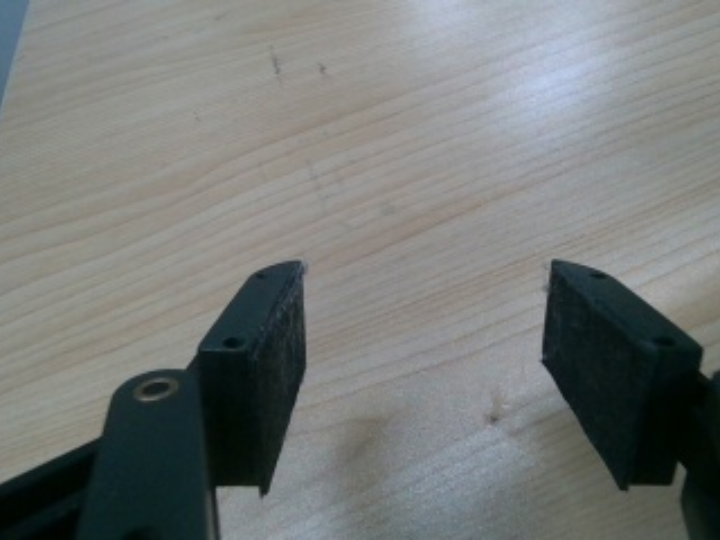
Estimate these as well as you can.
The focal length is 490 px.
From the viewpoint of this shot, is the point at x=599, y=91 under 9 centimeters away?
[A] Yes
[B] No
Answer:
B
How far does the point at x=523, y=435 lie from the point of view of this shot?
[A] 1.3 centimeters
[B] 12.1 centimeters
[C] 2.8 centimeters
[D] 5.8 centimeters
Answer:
B
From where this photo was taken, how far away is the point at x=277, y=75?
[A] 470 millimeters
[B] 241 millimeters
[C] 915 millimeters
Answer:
B
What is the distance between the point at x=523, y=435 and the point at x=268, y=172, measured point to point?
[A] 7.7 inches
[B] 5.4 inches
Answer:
B
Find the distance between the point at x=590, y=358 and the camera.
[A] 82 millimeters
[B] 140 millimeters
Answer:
A
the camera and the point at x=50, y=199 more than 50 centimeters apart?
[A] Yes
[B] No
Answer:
B
